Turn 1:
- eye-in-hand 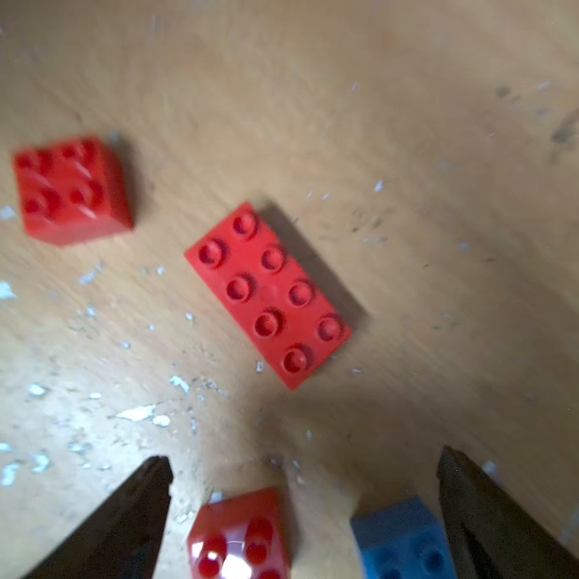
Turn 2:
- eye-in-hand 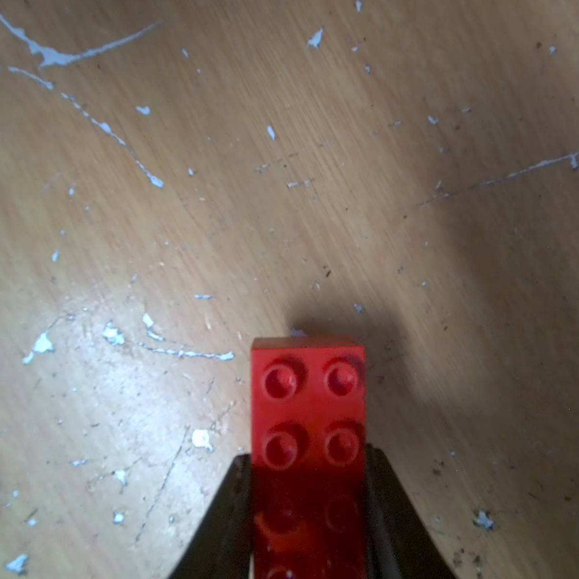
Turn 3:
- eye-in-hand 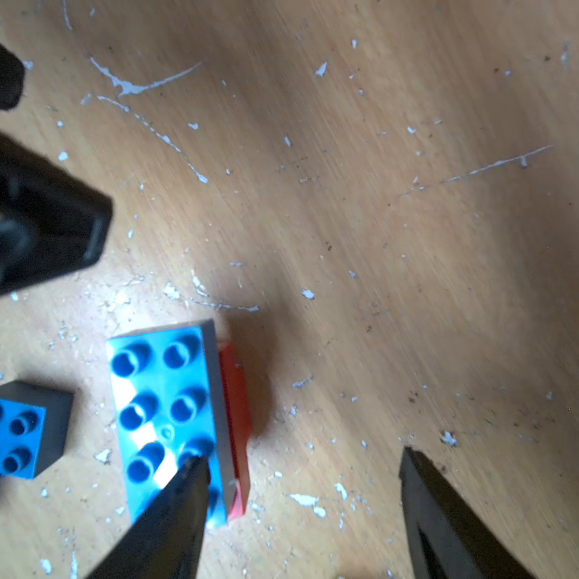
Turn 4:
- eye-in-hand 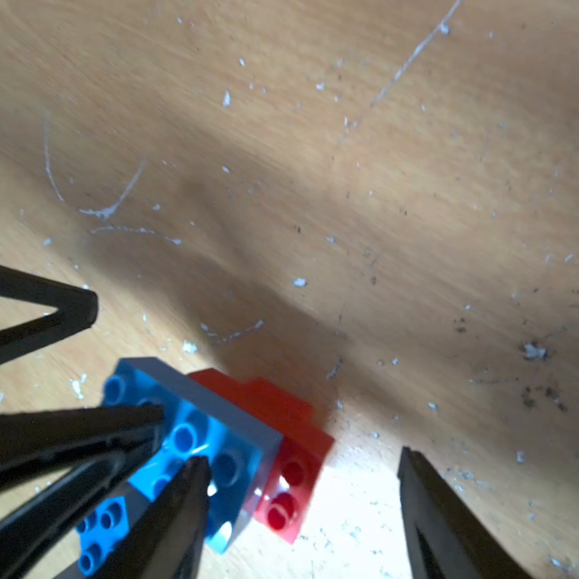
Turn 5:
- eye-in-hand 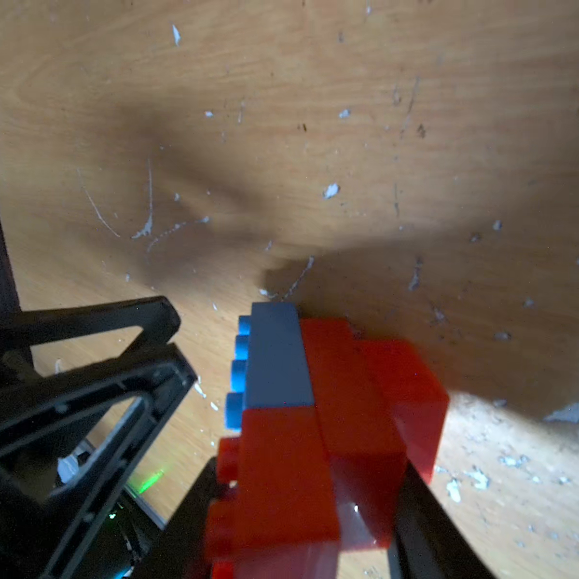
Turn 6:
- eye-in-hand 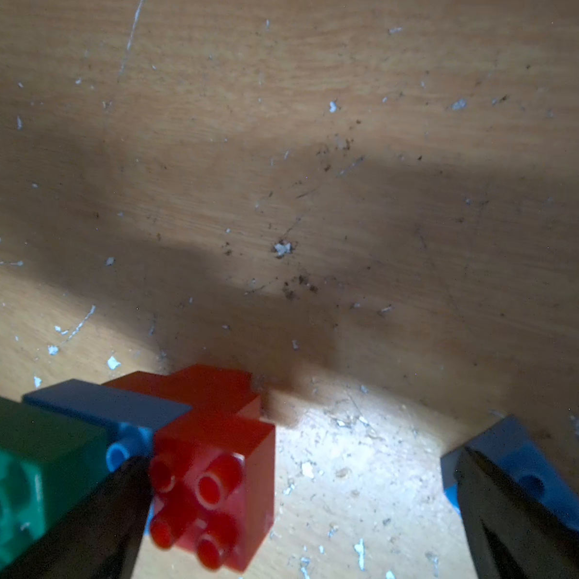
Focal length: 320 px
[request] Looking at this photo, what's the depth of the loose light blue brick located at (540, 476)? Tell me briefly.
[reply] 91 mm from the camera.
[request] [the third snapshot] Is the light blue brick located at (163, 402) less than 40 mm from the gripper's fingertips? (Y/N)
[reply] N
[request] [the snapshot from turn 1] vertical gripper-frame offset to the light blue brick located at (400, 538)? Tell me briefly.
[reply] That's 38 mm down, gripper frame.
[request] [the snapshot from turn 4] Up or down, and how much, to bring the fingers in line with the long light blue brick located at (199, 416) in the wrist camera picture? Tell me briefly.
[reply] Roughly 6 mm up.
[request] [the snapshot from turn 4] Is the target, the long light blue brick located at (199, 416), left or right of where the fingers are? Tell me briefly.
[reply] Confirmed: left.
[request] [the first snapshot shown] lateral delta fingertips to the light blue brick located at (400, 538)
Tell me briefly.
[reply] Roughly 37 mm right.
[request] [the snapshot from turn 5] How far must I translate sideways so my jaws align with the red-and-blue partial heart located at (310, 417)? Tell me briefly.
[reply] 3 mm right or so.
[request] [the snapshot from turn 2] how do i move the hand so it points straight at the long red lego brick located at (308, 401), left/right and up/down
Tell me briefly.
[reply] The offset is 3 mm right and 26 mm up.
